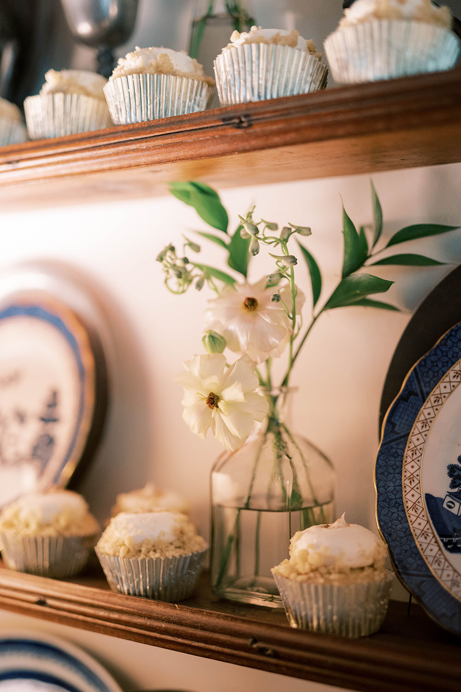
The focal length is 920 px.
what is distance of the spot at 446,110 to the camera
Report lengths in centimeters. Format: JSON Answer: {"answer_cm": 48.6}
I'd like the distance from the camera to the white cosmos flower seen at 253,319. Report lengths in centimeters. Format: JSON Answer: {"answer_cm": 59.5}
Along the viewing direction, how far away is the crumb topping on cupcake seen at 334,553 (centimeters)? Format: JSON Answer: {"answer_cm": 53.6}
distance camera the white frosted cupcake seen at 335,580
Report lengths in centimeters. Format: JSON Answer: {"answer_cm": 52.9}
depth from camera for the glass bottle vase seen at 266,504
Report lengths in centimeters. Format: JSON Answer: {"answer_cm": 60.2}
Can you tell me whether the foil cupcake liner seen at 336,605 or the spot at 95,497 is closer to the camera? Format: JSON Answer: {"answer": "foil cupcake liner seen at 336,605"}
